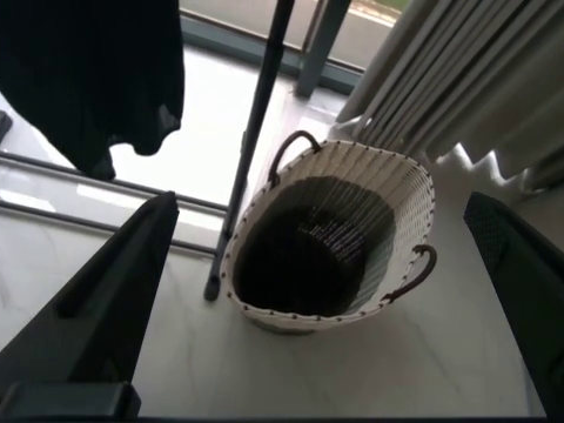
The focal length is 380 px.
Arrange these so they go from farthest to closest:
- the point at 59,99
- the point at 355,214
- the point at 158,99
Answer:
1. the point at 355,214
2. the point at 158,99
3. the point at 59,99

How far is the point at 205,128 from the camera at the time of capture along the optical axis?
1304 millimetres

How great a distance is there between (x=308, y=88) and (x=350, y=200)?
55.3 centimetres

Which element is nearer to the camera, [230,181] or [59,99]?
[59,99]

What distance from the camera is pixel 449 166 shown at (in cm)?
146.4

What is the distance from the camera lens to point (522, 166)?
1350 mm

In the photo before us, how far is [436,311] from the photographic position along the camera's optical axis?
122.5 centimetres

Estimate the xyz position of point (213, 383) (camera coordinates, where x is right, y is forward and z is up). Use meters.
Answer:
(-0.183, 1.018, -0.461)

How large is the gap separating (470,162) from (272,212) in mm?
958

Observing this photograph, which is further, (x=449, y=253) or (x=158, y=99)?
(x=449, y=253)

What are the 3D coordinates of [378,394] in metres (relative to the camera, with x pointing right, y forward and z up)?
(0.282, 1.094, -0.532)

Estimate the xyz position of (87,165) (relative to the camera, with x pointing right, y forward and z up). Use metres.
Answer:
(-0.370, 0.731, 0.088)

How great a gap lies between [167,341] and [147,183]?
0.473m

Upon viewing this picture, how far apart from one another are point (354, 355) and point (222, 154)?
0.757 metres

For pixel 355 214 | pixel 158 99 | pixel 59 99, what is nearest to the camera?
pixel 59 99

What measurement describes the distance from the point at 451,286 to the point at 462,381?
0.297 m

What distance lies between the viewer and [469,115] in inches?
45.80

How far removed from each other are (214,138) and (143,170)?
0.839ft

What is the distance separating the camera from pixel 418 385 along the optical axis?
112.3cm

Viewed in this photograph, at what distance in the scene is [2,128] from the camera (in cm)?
111.9

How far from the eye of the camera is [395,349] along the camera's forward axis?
3.778ft

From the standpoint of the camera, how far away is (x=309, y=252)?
1194 mm

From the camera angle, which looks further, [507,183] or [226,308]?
[507,183]
